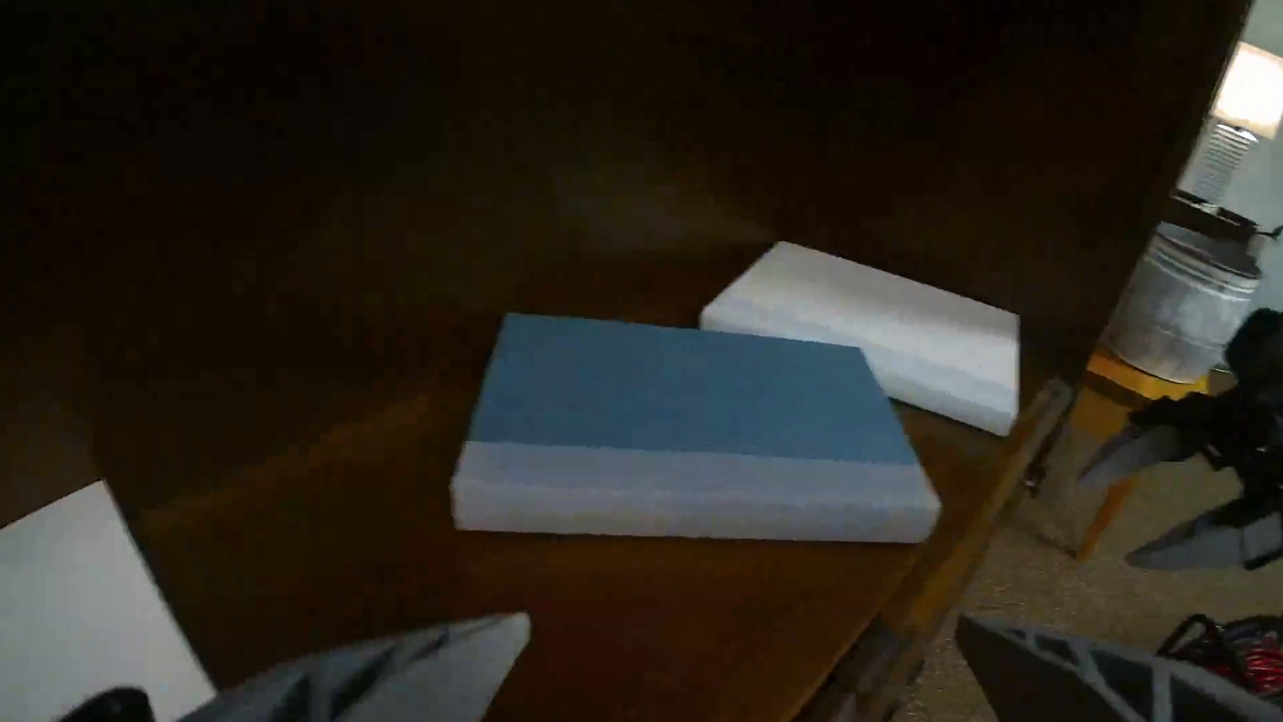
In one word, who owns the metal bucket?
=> Unknown
How long is the blue book seen at (683, 421), measured along its longest visible side? Answer in meters.
=> Approximately 0.240 metres.
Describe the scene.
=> Two flat, book-like objects, one blue with a pale edge and one white, lie on a dark brown wooden surface. Gripper fingers show along the bottom, and part of a white sheet-like item is at the left. On the right, beyond the edge of the surface, are another gripper, a metal bucket on a wooden stool and some red and black cables on the floor.
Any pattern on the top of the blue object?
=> No, plain blue
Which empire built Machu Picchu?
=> The Inca Empire
